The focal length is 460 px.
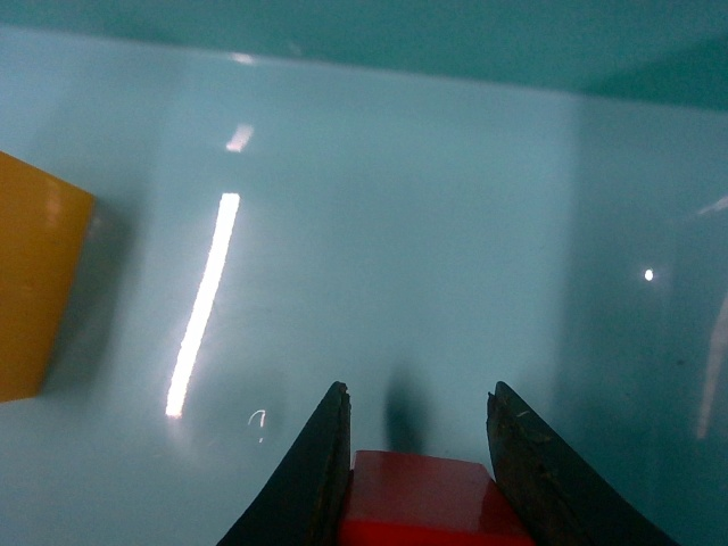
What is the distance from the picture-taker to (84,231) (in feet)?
0.459

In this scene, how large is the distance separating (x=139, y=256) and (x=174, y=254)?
0.038ft

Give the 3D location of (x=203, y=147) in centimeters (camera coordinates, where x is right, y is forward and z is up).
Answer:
(-5.3, 14.5, 4.4)

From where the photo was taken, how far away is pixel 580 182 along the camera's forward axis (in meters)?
0.136

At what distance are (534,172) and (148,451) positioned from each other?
0.142m

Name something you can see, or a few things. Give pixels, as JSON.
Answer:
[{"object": "red block", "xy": [427, 501]}]

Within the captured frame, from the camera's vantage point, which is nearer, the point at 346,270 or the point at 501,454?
the point at 501,454

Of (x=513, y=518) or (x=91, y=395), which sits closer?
(x=513, y=518)

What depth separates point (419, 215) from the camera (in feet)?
0.450

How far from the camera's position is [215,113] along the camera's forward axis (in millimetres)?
146

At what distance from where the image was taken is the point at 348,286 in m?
0.136

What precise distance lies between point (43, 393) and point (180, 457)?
0.047 metres

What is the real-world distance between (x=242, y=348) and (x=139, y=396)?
3.5 centimetres

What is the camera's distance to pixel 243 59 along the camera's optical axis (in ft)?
0.482

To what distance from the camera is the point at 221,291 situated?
5.49 inches

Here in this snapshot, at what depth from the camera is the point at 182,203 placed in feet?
0.473

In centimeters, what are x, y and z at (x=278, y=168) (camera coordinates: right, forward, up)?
(-2.9, 14.2, 3.6)
